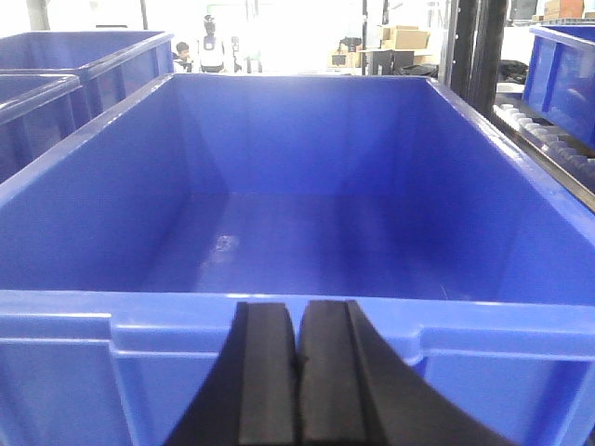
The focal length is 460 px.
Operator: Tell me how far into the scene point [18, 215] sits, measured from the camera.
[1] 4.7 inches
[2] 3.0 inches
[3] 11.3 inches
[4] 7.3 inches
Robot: 3
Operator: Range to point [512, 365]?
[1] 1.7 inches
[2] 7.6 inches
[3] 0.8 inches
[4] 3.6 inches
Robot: 2
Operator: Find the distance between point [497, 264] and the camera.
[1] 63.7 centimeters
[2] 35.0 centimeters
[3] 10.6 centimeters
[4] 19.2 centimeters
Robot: 2
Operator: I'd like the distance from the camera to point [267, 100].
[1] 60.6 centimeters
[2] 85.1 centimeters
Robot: 1
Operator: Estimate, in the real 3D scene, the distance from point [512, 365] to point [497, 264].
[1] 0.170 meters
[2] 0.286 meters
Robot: 1
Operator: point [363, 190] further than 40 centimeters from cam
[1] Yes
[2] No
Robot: 1
